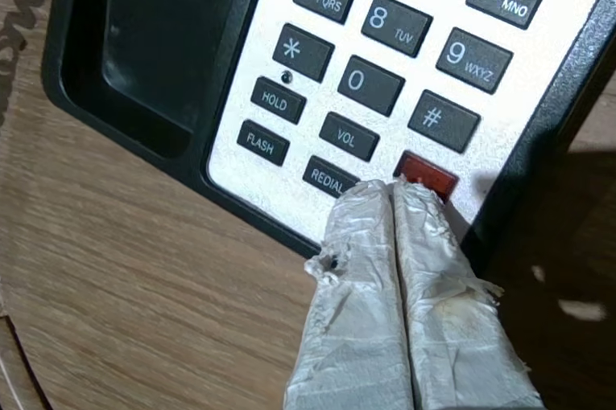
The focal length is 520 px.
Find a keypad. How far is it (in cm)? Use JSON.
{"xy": [394, 22], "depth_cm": 12.2}
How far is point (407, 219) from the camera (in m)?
0.105
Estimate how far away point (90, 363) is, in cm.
20.8
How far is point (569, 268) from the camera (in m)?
0.146
